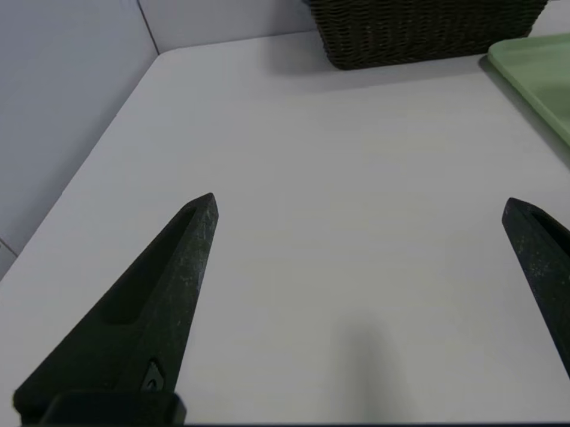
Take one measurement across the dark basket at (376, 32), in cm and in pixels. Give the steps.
Real size ≈ 23.4 cm
Opposite edges: (320, 34), (526, 34)
Size in pixels = 526 − 320 = 206 px
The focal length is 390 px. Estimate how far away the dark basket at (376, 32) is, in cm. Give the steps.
Distance = focal length × real size ÷ size in pixels = 390 × 23.4 ÷ 206 = 44.3 cm
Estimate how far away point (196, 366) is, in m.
0.202
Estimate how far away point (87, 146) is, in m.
0.392
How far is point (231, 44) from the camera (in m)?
0.567
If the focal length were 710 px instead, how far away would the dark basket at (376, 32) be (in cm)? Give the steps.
Distance = focal length × real size ÷ size in pixels = 710 × 23.4 ÷ 206 = 80.7 cm
